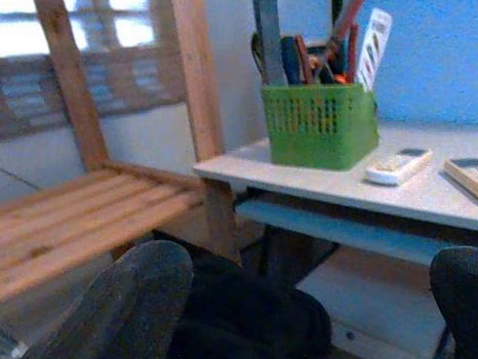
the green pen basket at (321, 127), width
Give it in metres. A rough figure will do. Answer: About 0.12 m.
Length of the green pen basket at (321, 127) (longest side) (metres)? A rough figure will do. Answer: It measures roughly 0.17 m.
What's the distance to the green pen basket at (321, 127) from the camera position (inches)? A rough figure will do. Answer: I'd estimate 22 in.
